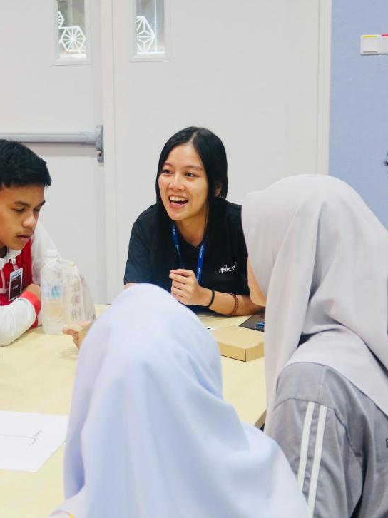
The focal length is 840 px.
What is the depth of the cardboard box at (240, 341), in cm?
225.0
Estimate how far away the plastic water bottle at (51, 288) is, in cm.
246.3
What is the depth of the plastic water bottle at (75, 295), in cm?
243.9
